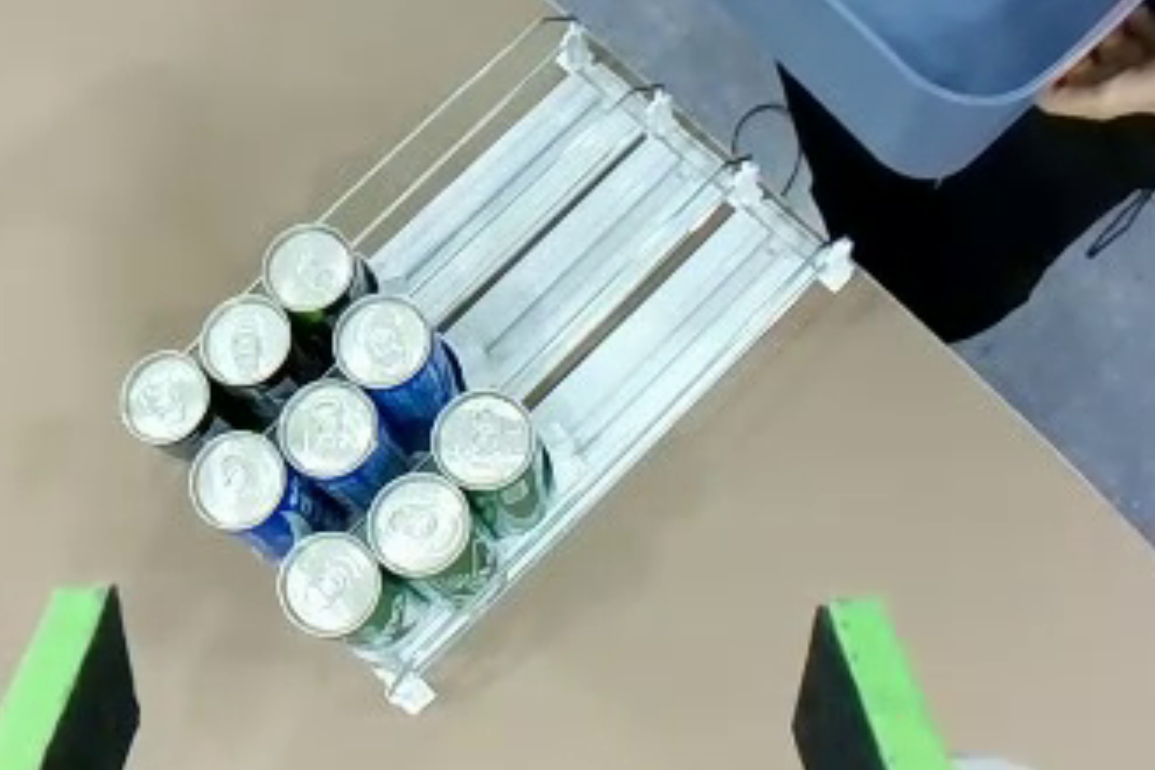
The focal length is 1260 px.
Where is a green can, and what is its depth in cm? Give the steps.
Location: (491, 446)
Edges: (464, 485), (538, 432)
Apparent size = sqrt((538 - 464)^2 + (485 - 432)^2) = 91 px
Actual size: about 4.5 cm
Distance from the camera = focal length * actual size / apparent size = 1260 * 4.5 / 91 = 62.3 cm
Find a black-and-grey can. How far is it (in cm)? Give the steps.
Location: (173, 418)
Edges: (136, 437), (200, 373)
Apparent size = sqrt((200 - 136)^2 + (437 - 373)^2) = 91 px
Actual size: about 5.1 cm
Distance from the camera = focal length * actual size / apparent size = 1260 * 5.1 / 91 = 70.6 cm
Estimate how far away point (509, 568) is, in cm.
72.3
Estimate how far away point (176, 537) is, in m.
0.77
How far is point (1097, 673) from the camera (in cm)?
64.2
